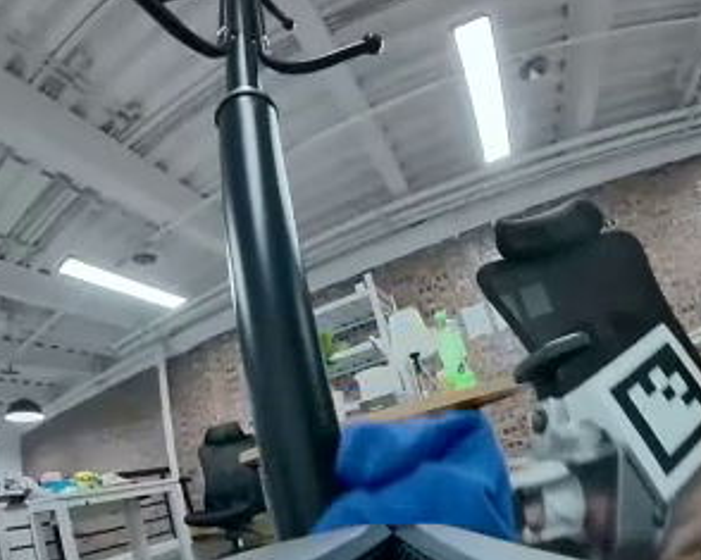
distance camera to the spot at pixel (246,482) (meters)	2.49
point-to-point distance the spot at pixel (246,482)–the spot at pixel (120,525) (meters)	2.08
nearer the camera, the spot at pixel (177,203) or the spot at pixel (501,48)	spot at pixel (501,48)
